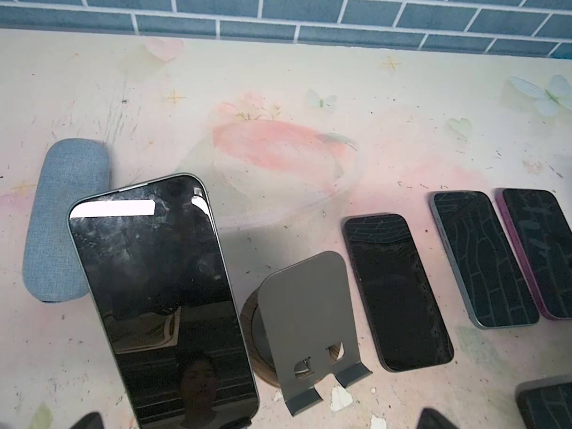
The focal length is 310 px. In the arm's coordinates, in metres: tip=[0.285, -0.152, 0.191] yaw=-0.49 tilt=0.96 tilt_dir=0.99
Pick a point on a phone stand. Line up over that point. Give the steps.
Phone stand: pixel (303, 294)
Going straight down, the gripper lands at: (231, 424)
Gap right in the image ≈ 0.046 m
Gap up in the image ≈ 0.071 m
Image right, in the arm's axes = (cos(yaw), sin(yaw)) = (cos(-0.49), sin(-0.49)) = (0.882, -0.471)
Image up, in the arm's axes = (-sin(yaw), cos(yaw)) = (0.471, 0.882)
Move = gap right × image right + gap up × image up = 0.046 × (0.882, -0.471) + 0.071 × (0.471, 0.882) = (0.074, 0.041) m
Goal = tip + move = (0.285, -0.152) + (0.074, 0.041) = (0.359, -0.111) m
Distance to move = √(0.074² + 0.041²) = 0.085 m
Lined up before the move (within 0.02 m)? 0.085 ≥ 0.02, so no
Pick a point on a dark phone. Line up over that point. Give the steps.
Dark phone: pixel (412, 341)
Going straight down, the gripper lands at: (231, 424)
Gap right in the image ≈ 0.171 m
Gap up in the image ≈ 0.060 m
Image right, in the arm's axes = (cos(yaw), sin(yaw)) = (cos(-0.49), sin(-0.49)) = (0.882, -0.471)
Image up, in the arm's axes = (-sin(yaw), cos(yaw)) = (0.471, 0.882)
Move = gap right × image right + gap up × image up = 0.171 × (0.882, -0.471) + 0.060 × (0.471, 0.882) = (0.179, -0.028) m
Goal = tip + move = (0.285, -0.152) + (0.179, -0.028) = (0.464, -0.180) m
Distance to move = √(0.179² + (-0.028)²) = 0.181 m
Lined up before the move (within 0.02 m)? 0.181 ≥ 0.02, so no
